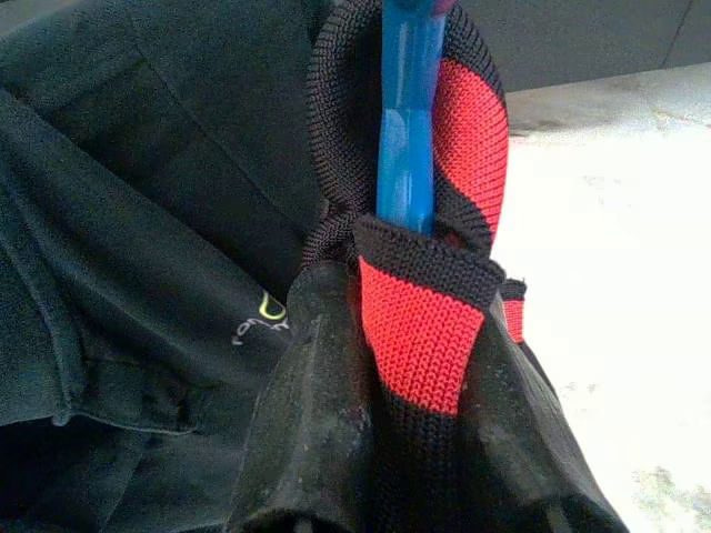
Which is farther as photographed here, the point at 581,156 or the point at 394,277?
the point at 581,156

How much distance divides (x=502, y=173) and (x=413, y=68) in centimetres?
2.0

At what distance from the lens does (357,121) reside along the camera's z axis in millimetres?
77

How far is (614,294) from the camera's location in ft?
2.45

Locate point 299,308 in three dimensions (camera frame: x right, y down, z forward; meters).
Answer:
(-0.009, 0.006, 0.076)

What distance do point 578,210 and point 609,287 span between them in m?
0.16

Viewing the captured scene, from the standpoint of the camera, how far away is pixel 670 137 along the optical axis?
0.85 m

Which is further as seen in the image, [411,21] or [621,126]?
[621,126]

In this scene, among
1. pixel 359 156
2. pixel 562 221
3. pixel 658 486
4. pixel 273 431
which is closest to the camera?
pixel 273 431

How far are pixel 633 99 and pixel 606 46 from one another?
0.32 metres

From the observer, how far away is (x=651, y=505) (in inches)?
24.19

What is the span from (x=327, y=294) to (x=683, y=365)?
0.80m

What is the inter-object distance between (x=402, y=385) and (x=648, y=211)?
0.91m

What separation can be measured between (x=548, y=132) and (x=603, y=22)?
30.4cm

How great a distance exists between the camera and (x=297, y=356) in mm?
63

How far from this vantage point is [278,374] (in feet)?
0.21

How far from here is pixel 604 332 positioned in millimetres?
723

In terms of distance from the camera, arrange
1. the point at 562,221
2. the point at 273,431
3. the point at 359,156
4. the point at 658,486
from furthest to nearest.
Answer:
the point at 562,221, the point at 658,486, the point at 359,156, the point at 273,431

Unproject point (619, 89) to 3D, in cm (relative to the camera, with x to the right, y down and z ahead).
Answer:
(54.8, -37.7, 92.0)

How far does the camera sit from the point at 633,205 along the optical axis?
0.81 meters

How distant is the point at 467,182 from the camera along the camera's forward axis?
0.07 metres

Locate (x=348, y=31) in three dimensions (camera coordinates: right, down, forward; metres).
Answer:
(-0.001, -0.039, 0.072)
